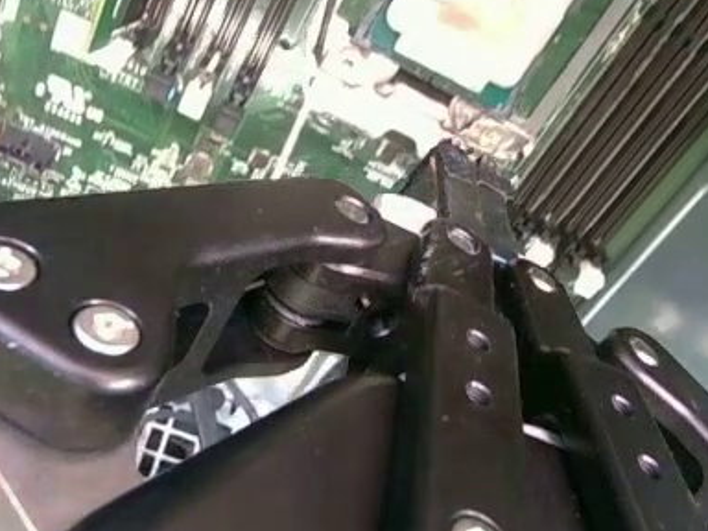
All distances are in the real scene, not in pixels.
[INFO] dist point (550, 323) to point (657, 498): 38 millimeters.
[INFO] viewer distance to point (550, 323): 112 millimeters.
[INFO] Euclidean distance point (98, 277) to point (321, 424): 27 millimeters.
